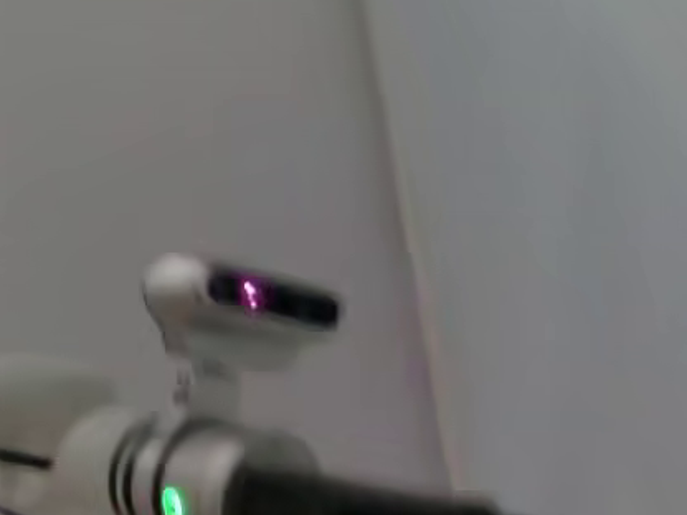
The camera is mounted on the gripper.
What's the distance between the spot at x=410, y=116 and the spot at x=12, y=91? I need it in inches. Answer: The distance is about 12.5 in.
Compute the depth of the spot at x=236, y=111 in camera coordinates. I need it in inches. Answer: Depth: 32.6 in.
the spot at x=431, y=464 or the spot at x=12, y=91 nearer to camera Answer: Should be the spot at x=12, y=91.
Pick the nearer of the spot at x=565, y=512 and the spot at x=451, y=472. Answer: The closer one is the spot at x=565, y=512.
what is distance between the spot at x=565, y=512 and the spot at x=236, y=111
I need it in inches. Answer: Somewhere around 16.4 in.
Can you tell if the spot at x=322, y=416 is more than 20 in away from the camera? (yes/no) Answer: Yes
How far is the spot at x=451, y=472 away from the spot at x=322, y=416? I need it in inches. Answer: Looks like 5.5 in.
